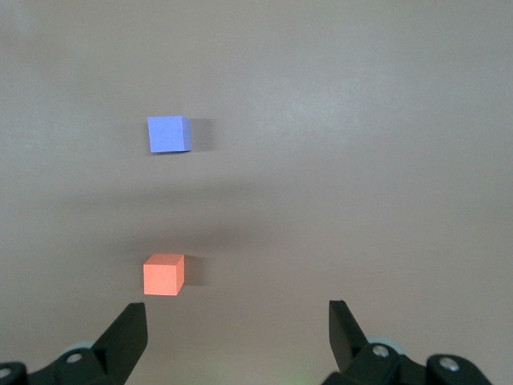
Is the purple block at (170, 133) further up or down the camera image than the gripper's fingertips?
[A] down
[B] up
[B]
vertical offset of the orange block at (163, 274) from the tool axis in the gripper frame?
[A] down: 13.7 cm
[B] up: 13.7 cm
[A]
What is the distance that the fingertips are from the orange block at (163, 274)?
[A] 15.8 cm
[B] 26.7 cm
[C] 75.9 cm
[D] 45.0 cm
[D]
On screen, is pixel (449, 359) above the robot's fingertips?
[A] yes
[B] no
[B]
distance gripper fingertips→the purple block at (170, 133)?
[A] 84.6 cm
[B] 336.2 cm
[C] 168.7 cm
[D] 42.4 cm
[D]
